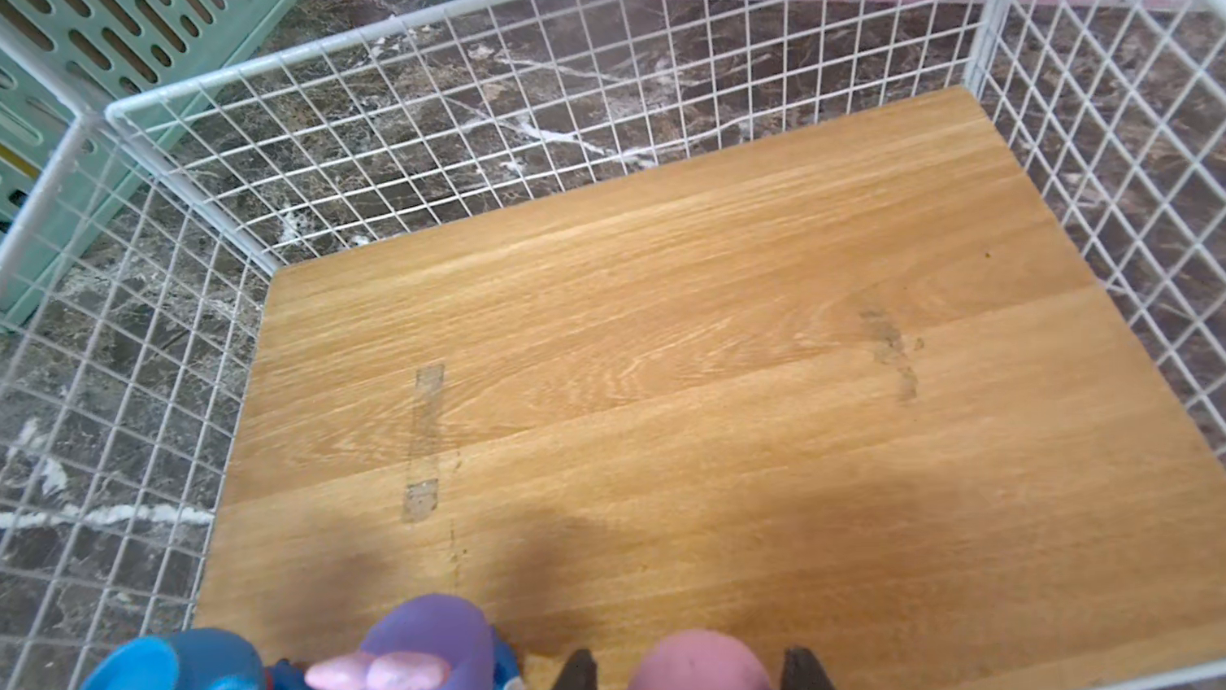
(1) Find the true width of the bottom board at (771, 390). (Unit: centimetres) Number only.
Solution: 16.7
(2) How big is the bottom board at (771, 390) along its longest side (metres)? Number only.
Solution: 0.289
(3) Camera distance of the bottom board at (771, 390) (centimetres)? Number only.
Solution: 16.9
